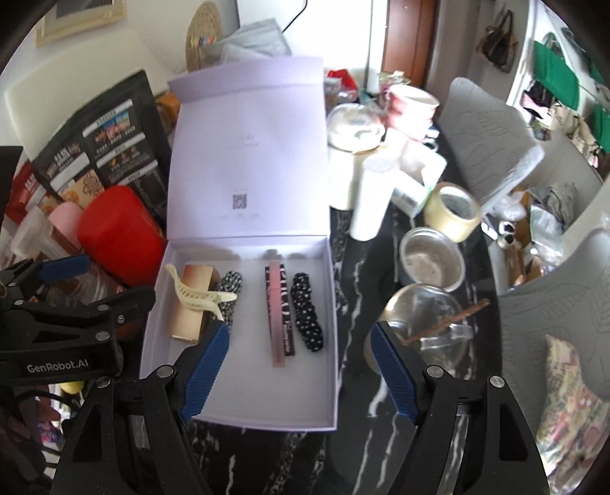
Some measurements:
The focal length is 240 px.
The range from the camera to the box at [254, 393] is 245 mm.
Between pixel [244, 154] and pixel [346, 399], the one lying at greater depth is pixel [244, 154].
The z-distance from the camera to the black marbled tabletop at [353, 342] is 276 mm.
